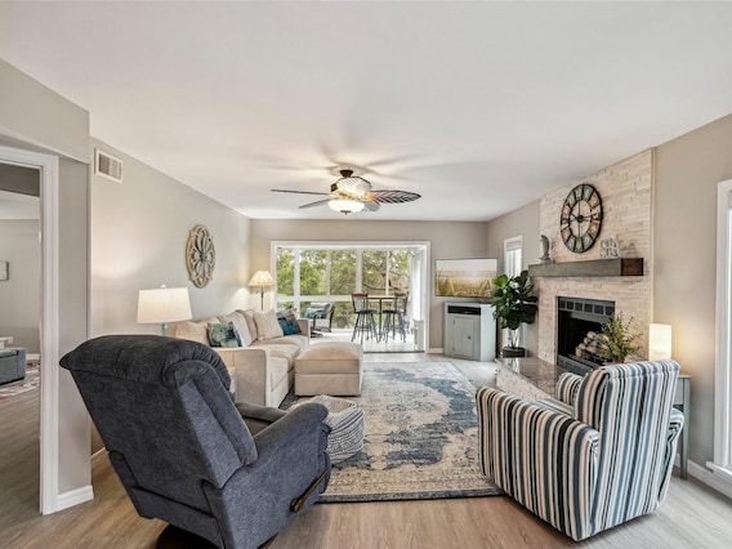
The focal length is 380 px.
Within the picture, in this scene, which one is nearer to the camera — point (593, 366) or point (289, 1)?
point (289, 1)

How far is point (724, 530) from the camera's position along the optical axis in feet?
6.85

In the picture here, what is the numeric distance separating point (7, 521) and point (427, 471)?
2.59 m

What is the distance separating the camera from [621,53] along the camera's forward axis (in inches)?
70.5

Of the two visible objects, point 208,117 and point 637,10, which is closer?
point 637,10

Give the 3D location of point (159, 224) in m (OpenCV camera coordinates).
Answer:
(-2.11, -0.51, 3.99)

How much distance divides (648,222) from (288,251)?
6782 millimetres

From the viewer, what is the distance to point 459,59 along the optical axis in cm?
188

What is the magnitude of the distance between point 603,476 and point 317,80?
8.60 feet

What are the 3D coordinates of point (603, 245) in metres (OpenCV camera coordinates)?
(2.32, -0.28, 3.62)

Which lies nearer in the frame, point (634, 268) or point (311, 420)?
point (311, 420)

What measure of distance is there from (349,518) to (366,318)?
662cm

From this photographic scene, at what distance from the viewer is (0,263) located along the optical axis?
318 centimetres

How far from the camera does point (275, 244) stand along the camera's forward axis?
720 cm

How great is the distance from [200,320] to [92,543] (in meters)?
2.96

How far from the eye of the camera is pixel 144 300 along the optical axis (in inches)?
125

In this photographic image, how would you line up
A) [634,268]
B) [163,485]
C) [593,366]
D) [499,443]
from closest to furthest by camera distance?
[163,485] < [499,443] < [634,268] < [593,366]

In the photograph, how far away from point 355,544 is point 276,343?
3.48m

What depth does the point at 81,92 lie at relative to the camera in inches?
90.8

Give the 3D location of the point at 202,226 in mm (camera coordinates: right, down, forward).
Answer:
(-2121, -632, 5070)

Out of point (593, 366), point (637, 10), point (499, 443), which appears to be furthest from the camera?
point (593, 366)

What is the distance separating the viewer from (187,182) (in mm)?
4460

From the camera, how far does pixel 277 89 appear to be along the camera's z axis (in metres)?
2.22
